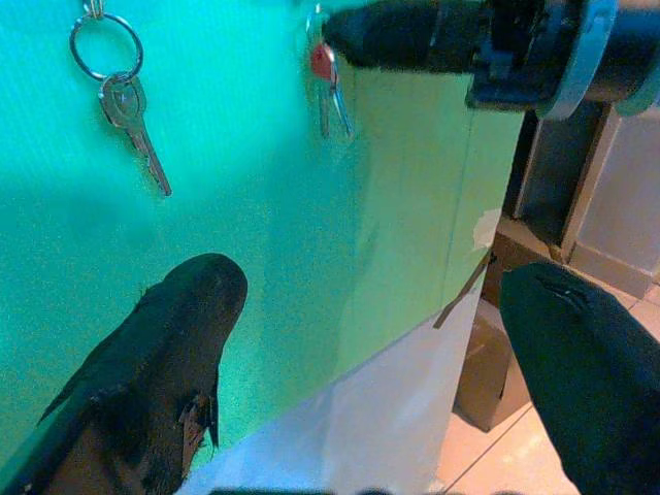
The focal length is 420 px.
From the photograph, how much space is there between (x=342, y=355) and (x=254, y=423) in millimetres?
84

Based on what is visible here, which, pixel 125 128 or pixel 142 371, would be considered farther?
pixel 125 128

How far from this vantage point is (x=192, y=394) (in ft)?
0.236

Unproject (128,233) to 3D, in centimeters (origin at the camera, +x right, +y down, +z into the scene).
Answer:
(-8.6, -0.6, 17.6)

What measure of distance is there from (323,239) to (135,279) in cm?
11.3

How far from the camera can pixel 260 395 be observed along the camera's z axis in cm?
29.3

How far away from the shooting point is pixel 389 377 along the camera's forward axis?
1.363 feet

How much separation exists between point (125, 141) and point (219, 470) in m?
0.249

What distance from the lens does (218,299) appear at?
8.4 centimetres

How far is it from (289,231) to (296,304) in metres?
0.058

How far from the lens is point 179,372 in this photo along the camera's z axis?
68 mm

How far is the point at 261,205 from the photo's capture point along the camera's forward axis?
0.218m

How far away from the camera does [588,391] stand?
0.069 m

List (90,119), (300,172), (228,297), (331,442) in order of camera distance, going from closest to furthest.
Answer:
1. (228,297)
2. (90,119)
3. (300,172)
4. (331,442)

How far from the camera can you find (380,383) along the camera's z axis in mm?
407

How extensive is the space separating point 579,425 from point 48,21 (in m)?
0.173

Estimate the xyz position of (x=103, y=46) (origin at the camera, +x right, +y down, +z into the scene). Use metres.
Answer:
(-0.077, -0.067, 0.140)

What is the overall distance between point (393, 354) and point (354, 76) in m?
0.263

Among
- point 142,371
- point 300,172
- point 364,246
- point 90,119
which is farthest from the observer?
point 364,246

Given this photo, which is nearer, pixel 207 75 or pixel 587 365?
pixel 587 365

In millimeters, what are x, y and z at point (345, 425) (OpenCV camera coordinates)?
(12, 172, 403)

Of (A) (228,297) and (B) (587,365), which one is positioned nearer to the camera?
(B) (587,365)

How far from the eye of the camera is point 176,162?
6.95 inches
